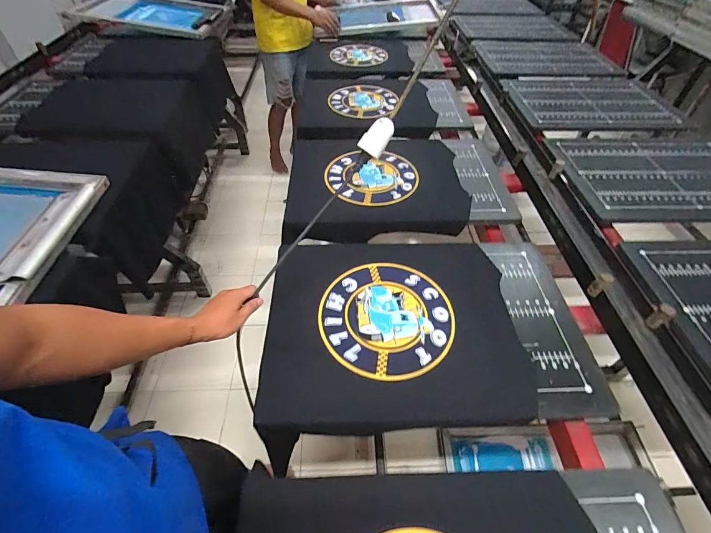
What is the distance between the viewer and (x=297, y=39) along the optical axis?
219.1 centimetres

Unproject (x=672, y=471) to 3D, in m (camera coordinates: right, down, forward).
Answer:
(1.148, 0.743, 1.305)

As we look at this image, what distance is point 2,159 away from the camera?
1.243 metres

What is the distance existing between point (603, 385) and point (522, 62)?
5.506 ft

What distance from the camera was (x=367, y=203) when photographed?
0.968m

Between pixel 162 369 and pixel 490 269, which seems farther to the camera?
pixel 162 369

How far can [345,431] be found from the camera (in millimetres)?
615

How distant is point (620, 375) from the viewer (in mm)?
1542

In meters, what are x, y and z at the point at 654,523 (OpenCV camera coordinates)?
(0.412, 0.354, 0.497)

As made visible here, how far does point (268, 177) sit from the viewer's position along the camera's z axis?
282.3 centimetres

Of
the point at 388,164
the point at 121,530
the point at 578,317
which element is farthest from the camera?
the point at 388,164

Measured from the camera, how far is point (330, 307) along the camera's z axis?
72.8cm

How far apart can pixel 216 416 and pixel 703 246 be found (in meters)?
1.727

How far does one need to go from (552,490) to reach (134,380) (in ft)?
5.096

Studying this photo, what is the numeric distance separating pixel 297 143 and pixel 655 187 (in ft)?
3.569

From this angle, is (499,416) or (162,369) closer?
(499,416)

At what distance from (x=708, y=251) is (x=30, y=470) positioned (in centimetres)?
121.9

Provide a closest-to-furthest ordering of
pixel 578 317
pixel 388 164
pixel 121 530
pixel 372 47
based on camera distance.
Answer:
1. pixel 121 530
2. pixel 578 317
3. pixel 388 164
4. pixel 372 47

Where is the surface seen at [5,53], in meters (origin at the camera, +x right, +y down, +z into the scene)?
(-1.601, -0.977, 1.652)

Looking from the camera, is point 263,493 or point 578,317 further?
point 578,317

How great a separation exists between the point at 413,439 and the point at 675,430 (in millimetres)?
1051

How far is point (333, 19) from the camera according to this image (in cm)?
235.2

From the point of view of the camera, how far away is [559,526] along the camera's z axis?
0.496 metres
